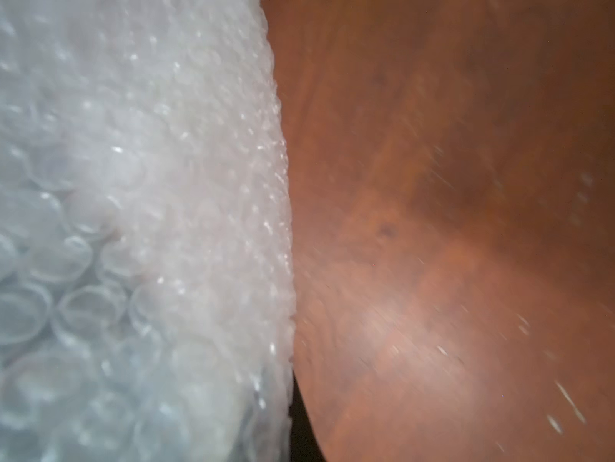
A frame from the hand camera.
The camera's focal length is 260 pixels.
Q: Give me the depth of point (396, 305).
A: 182 millimeters
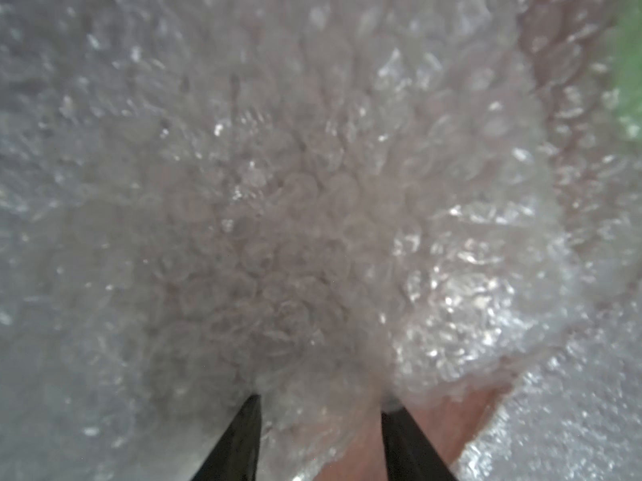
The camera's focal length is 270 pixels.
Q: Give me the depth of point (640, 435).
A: 160 millimeters
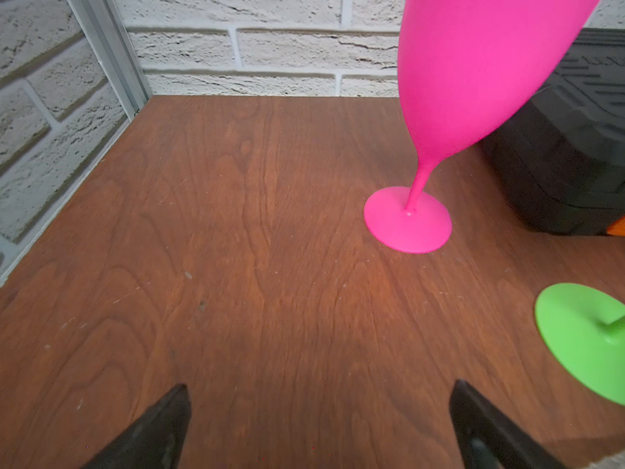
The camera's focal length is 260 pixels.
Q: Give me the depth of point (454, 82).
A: 120 millimeters
